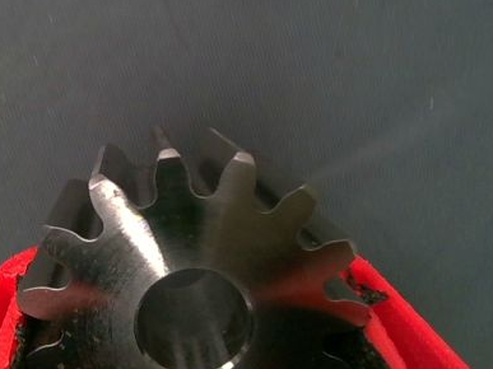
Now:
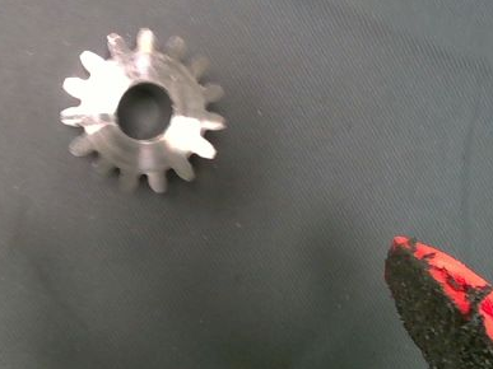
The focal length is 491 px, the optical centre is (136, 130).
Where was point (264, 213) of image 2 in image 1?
[358, 1]
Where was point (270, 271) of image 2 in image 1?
[345, 59]
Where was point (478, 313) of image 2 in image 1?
on the gripper
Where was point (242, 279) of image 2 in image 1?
[318, 56]
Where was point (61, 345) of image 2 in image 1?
[140, 54]
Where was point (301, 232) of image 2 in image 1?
[385, 32]
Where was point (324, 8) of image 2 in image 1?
out of view
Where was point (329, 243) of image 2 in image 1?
[407, 53]
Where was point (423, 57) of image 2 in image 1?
out of view
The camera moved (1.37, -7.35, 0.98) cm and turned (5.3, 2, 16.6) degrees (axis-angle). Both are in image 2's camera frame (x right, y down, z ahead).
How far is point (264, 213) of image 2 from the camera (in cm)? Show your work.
Same point in image 1: (358, 1)
Lens distortion: small
With the camera's turn undone = (358, 1) rotated by (-5.3, -2, -16.6) degrees = (295, -4)
Parallax in y = -4 - 213 = -217 px
Pixels from centre = -4 - 130 = -134 px
Depth = (focal length · move down - pixels from centre · move ahead) / parallax = (491 · (-7.35) - (-134) · 0.98) / (-217) = (-3608.85 - (-131.32)) / (-217) = -3477.53 / (-217) = 16.0 cm
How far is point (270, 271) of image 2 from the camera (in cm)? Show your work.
Same point in image 1: (345, 59)
Lens distortion: small
With the camera's turn undone = (345, 59) rotated by (-5.3, -2, -16.6) degrees = (301, 52)
Parallax in y = 52 - 271 = -219 px
Pixels from centre = 52 - 130 = -78 px
Depth = (focal length · move down - pixels from centre · move ahead) / parallax = (491 · (-7.35) - (-78) · 0.98) / (-219) = (-3608.85 - (-76.44)) / (-219) = -3532.41 / (-219) = 16.1 cm
